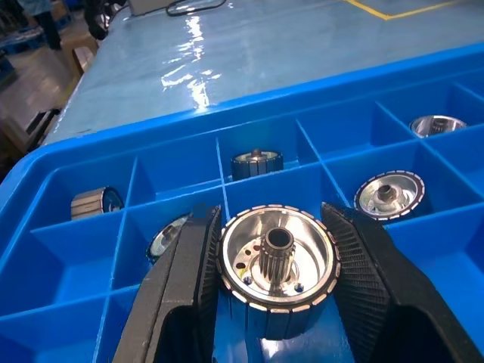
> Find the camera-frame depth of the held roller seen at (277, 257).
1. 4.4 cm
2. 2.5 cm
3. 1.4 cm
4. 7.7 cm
4.
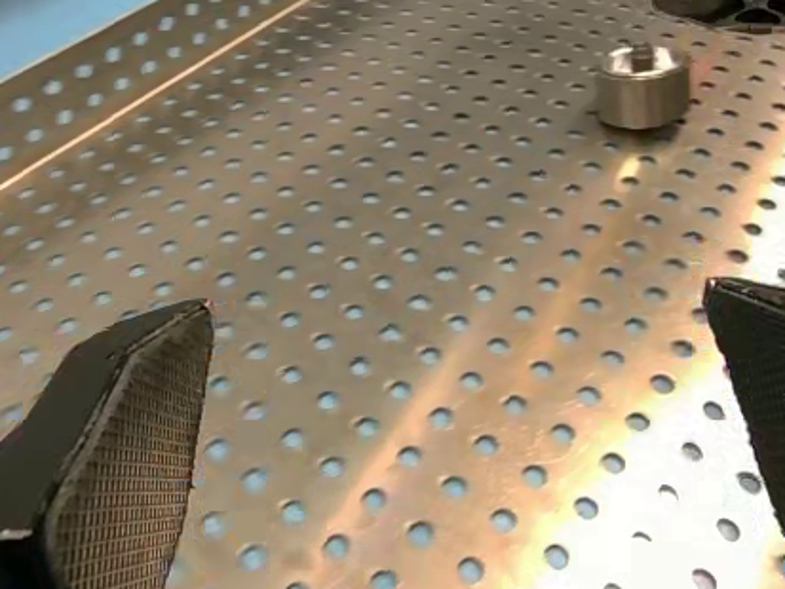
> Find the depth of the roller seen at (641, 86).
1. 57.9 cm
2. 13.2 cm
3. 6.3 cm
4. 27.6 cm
4.
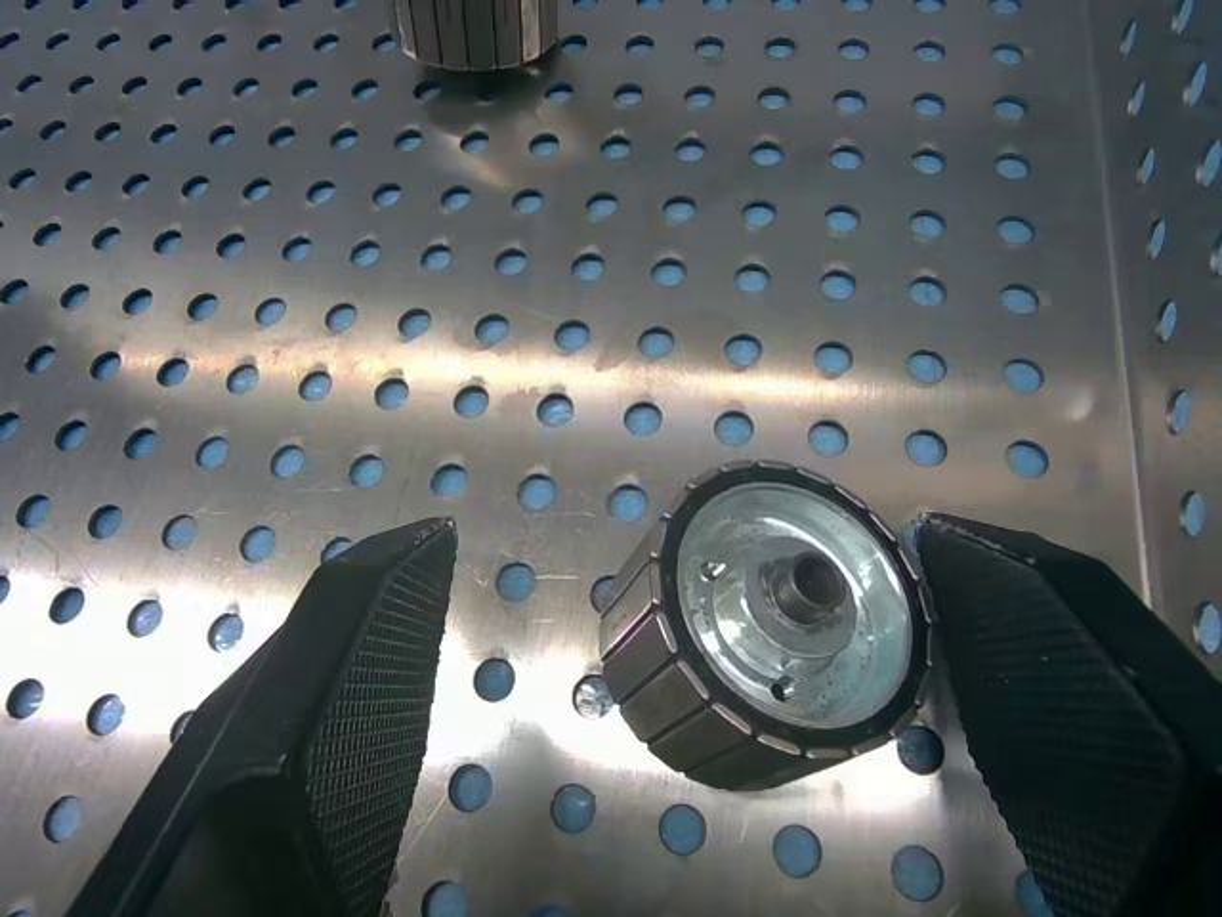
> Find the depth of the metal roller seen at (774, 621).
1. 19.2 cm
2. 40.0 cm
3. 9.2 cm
3.
